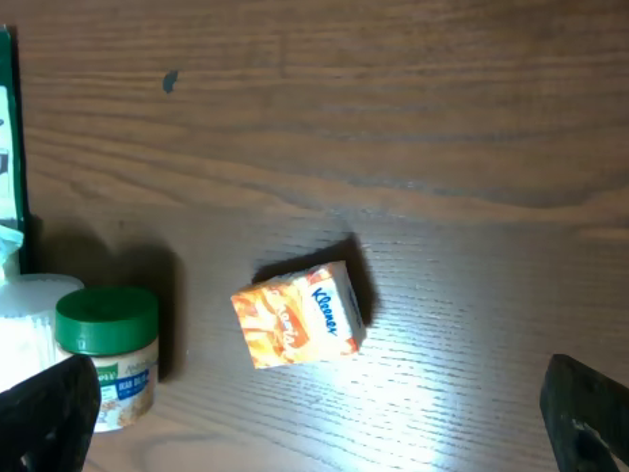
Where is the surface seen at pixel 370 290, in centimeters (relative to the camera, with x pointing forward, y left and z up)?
(27.3, -3.5, -3.4)

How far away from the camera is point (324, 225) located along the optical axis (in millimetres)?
275

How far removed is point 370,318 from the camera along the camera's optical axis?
0.907 feet

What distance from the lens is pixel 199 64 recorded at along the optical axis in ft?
0.925

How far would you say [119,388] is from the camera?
0.289 m

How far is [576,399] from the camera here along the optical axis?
8.1cm

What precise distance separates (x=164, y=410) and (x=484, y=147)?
1.007 ft

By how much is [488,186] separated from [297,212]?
11.4cm

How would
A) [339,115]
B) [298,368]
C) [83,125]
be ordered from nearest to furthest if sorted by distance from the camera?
[339,115] → [298,368] → [83,125]

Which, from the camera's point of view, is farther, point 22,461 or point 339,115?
point 339,115

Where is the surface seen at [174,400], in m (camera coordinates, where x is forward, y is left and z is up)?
(0.348, 0.111, -0.130)

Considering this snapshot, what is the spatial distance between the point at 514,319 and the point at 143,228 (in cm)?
25.6

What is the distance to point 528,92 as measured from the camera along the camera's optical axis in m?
0.223

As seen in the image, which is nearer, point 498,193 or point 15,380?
point 498,193

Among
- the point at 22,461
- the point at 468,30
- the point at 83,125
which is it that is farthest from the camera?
the point at 83,125

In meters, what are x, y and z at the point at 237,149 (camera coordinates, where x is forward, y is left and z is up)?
(0.285, 0.050, 0.056)

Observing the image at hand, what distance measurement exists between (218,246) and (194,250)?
0.021m

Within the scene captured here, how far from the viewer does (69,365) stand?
0.089 metres

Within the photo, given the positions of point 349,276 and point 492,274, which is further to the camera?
point 349,276

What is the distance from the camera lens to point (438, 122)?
0.240 metres

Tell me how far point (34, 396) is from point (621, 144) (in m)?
0.253

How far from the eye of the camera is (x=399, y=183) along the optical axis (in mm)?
254
